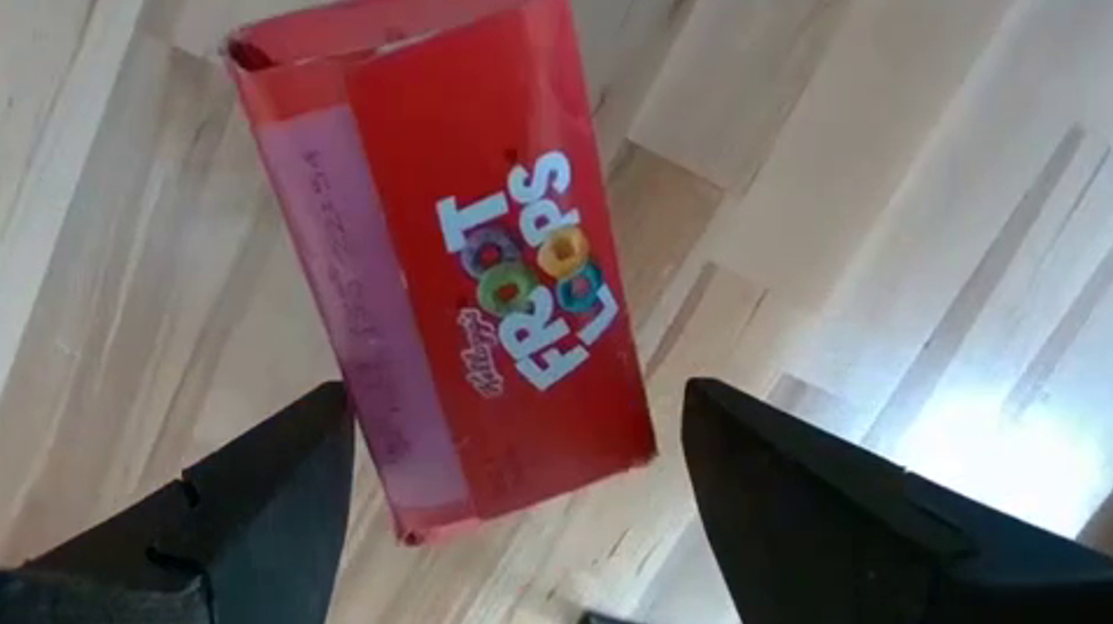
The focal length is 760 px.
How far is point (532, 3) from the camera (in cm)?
8.7
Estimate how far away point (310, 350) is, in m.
0.226
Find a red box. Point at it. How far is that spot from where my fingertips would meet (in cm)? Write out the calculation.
Where the fingertips would meet: pixel (531, 409), depth ≈ 10.9 cm
Red box: pixel (413, 94), depth ≈ 8.8 cm
Ahead = object depth - fingertip depth = 8.8 - 10.9 = -2.1 cm
Right of the fingertips ≈ -1.6 cm
Down from the fingertips ≈ -4.0 cm
Straight-line distance = √(ahead² + right² + down²) = √((-2.1)² + (-1.6)² + (-4.0)²) = 4.8 cm
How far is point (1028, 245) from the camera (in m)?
0.253
